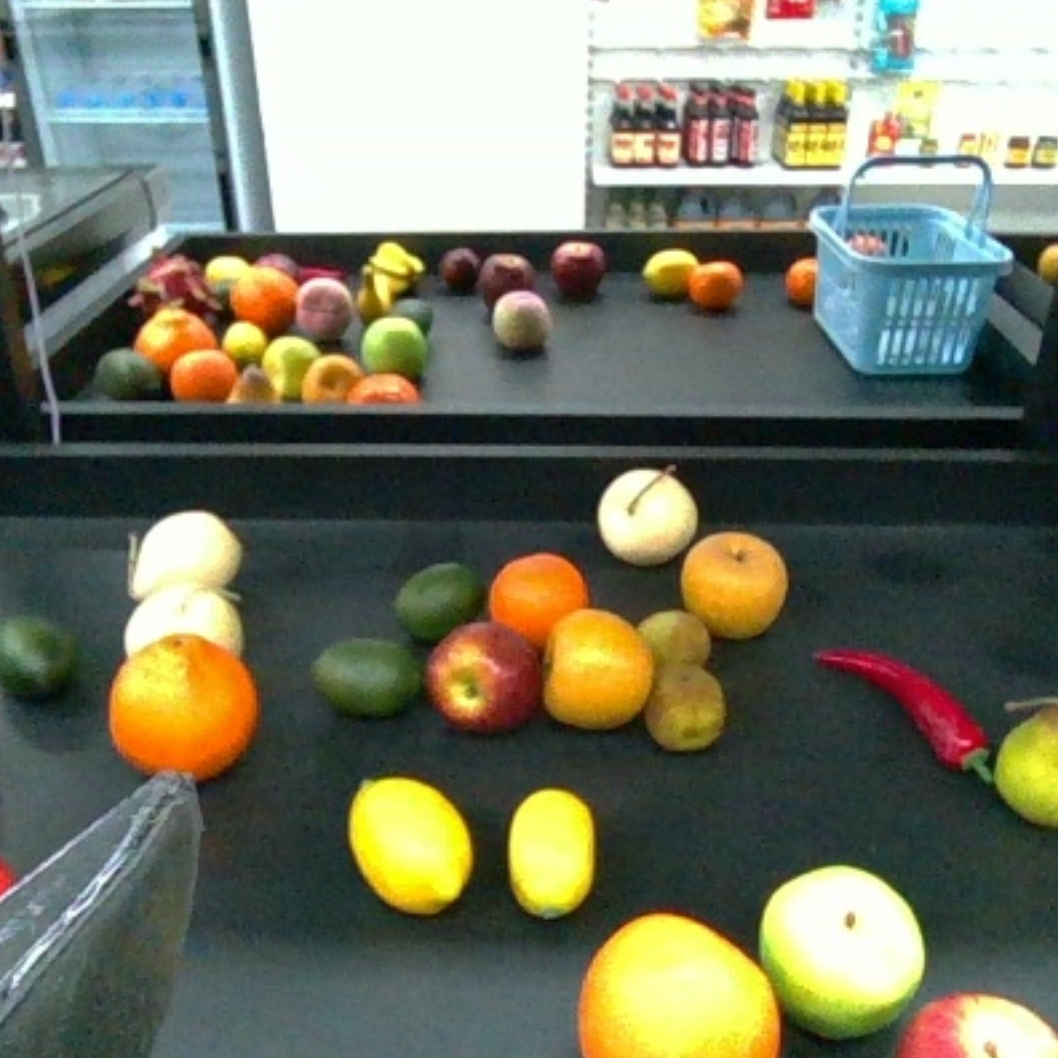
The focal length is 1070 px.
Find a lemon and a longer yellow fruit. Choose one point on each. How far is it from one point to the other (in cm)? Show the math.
Lemon: at (407, 842), depth ≈ 60.8 cm
Longer yellow fruit: at (554, 848), depth ≈ 61.1 cm
Difference across the image ≈ 8.4 cm
Depth difference = 61.1 − 60.8 = 0.3 cm
Distance = √(difference across the image² + depth difference²) = √(8.4² + 0.3²) = 8.4 cm
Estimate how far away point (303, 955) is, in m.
0.60
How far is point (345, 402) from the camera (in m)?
1.22
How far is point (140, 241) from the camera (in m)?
1.71
